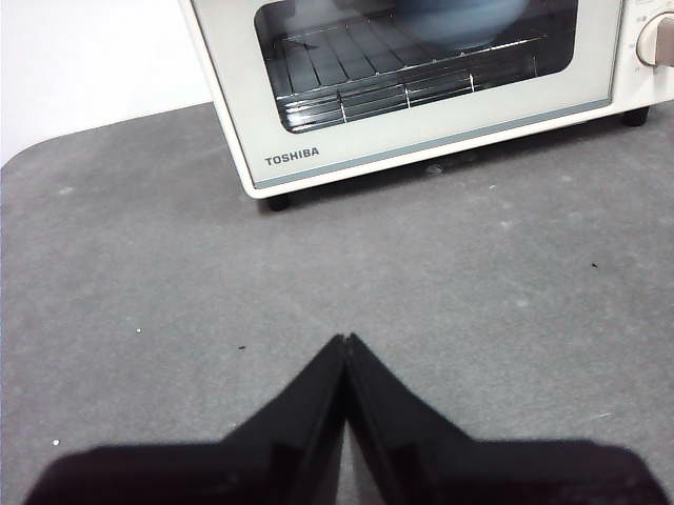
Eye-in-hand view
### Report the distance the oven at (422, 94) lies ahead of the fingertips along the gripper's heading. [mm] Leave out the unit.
257

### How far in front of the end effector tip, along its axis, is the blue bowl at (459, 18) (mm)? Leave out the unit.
250

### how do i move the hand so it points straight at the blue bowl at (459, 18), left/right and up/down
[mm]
right by 79 and up by 107

